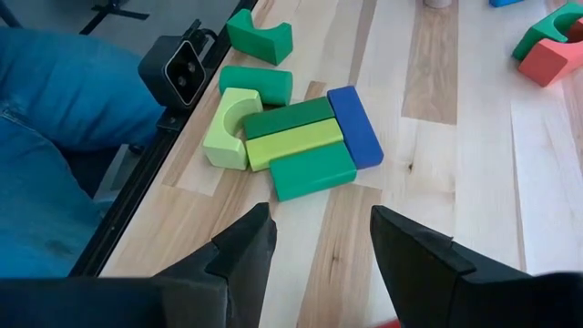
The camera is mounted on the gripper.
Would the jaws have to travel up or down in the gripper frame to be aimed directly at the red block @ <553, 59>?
Up.
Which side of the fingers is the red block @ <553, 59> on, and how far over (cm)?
Right: 20.3 cm.
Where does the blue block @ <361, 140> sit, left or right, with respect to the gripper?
Right.
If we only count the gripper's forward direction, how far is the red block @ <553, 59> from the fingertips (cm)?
Roughly 16.4 cm.
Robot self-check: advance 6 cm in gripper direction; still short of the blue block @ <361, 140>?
Yes.
